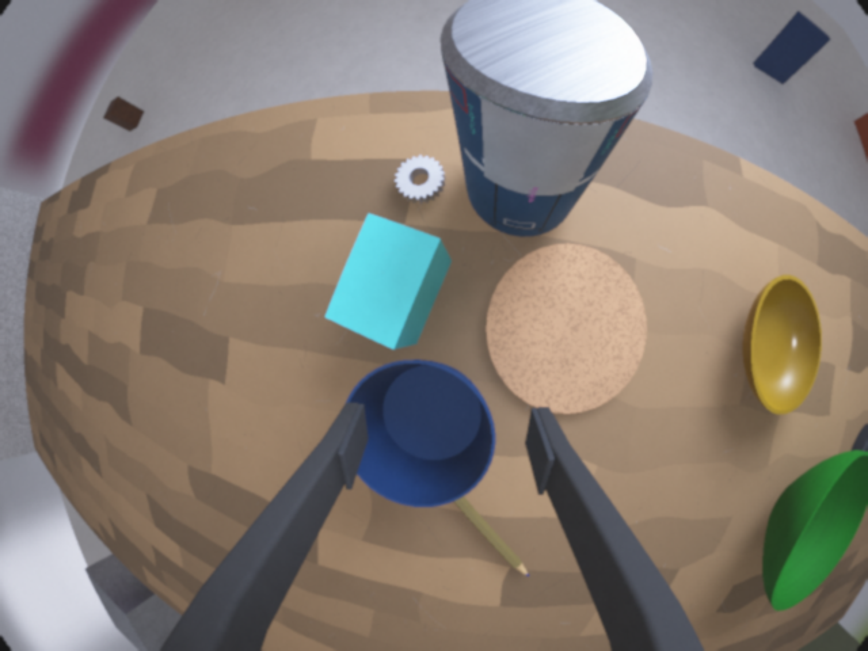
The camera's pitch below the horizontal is 81°.
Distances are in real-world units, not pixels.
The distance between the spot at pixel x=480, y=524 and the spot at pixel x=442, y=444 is 60 mm.
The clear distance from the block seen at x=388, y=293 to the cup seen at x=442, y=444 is 5 mm.
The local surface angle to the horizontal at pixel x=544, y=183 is 90°.
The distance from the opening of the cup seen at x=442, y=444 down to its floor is 44 mm.
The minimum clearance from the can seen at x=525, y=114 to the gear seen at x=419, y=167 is 13 mm.
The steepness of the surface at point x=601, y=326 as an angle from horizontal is 0°.
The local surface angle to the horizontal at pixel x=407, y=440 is 0°.
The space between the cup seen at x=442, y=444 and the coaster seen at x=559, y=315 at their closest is 15 mm.
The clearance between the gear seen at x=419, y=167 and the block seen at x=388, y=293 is 25 mm.
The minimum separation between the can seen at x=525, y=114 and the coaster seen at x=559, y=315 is 7 mm.
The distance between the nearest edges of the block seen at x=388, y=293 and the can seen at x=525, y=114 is 30 mm.
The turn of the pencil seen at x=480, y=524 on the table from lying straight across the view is 52°.
